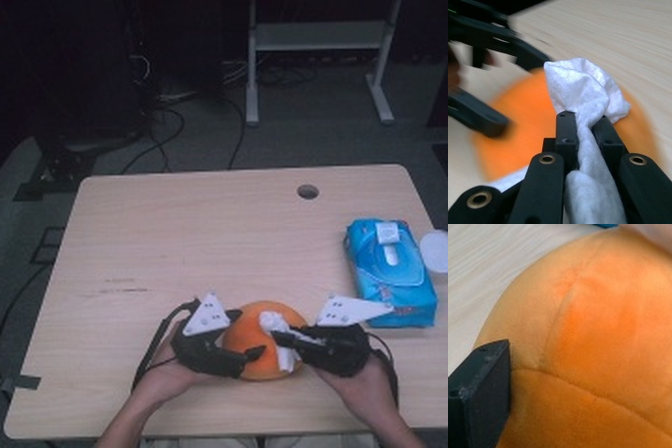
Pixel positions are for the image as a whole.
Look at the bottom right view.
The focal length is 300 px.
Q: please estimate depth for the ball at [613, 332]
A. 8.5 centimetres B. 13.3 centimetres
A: A
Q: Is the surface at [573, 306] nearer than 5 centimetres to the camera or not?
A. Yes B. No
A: B
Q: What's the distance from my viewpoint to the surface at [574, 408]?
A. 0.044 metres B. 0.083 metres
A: B
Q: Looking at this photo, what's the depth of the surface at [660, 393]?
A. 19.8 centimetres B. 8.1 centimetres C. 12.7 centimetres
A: B
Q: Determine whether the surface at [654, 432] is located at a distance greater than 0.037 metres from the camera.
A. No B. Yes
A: B
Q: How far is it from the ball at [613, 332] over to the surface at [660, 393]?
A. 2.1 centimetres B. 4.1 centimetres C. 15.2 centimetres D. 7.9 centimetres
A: A
